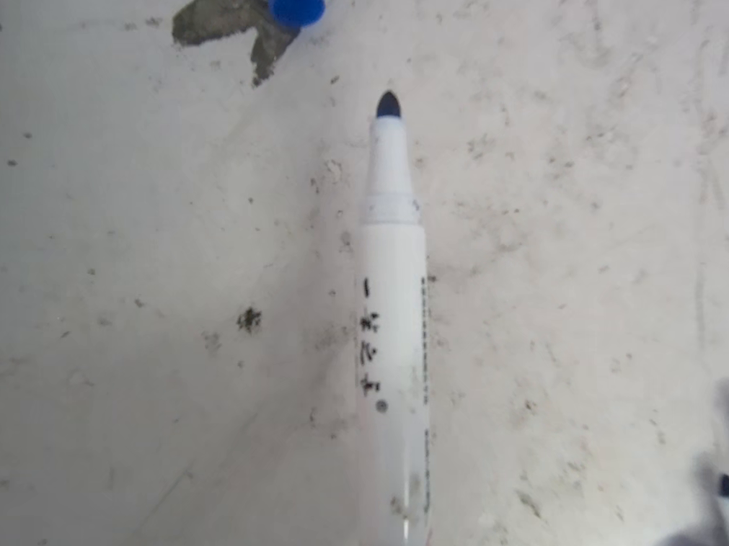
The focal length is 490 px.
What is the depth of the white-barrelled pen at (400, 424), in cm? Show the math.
Real size ≈ 1.2 cm
Edges: (359, 425), (428, 424)
Apparent size = √((428 - 359)² + (425 - 424)²) = 69 px
Distance = focal length · real size / apparent size = 490 · 1.2 / 69 = 8.5 cm
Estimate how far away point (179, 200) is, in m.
0.123
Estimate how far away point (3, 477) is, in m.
0.116
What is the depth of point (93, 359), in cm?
11.9
